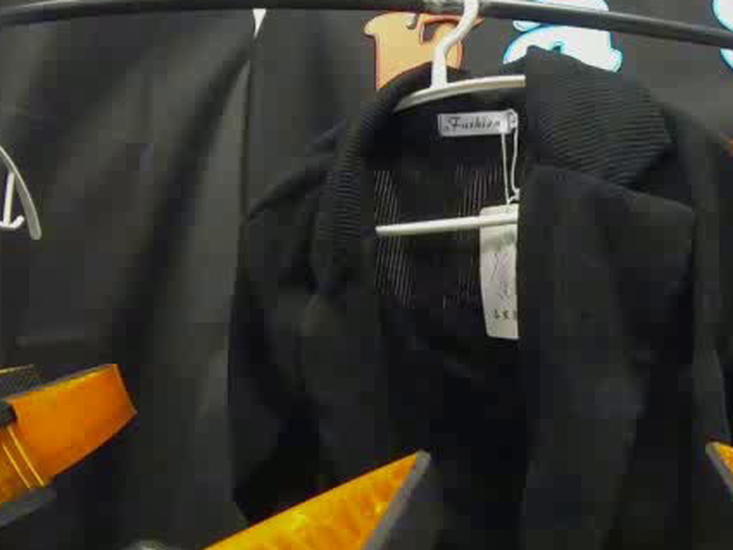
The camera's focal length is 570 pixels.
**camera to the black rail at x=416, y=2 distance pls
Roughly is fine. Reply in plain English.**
From the lens, the black rail at x=416, y=2 is about 370 mm away.

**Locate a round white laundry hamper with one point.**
I can't tell, because I don't see any round white laundry hamper.

